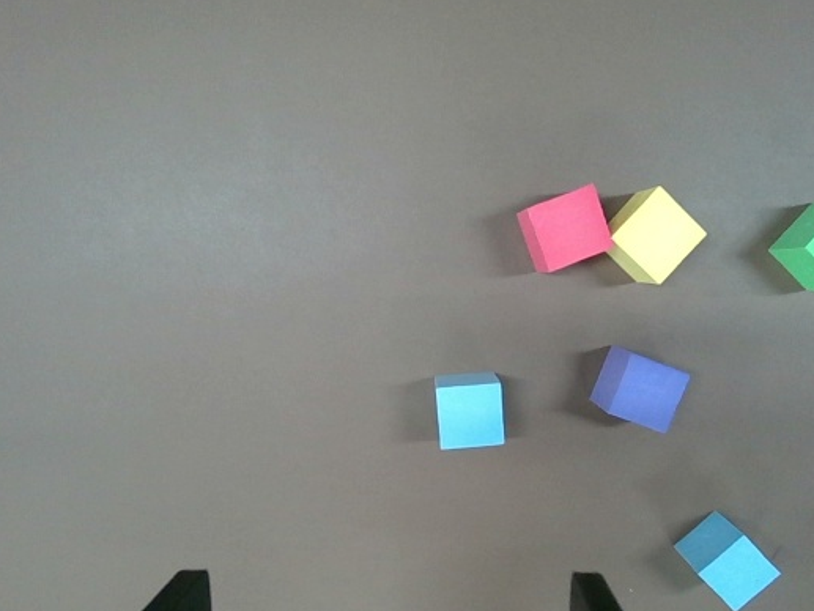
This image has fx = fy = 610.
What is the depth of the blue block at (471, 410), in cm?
57.2
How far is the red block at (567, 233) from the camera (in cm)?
52.9
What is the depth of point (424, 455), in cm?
63.3
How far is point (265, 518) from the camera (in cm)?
64.2
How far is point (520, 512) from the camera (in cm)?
64.6
